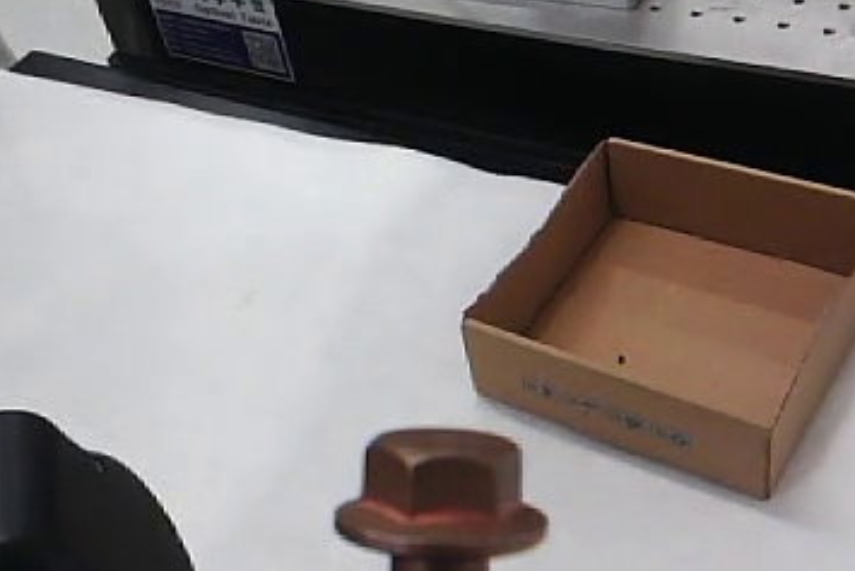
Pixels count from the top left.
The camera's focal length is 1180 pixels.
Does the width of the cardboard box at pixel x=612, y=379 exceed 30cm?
Nope.
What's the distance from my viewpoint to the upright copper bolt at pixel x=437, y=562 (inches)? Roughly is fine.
It's 4in away.
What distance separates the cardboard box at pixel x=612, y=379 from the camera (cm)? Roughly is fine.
51cm.
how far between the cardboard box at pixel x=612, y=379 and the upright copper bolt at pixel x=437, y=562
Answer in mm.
About 409mm.
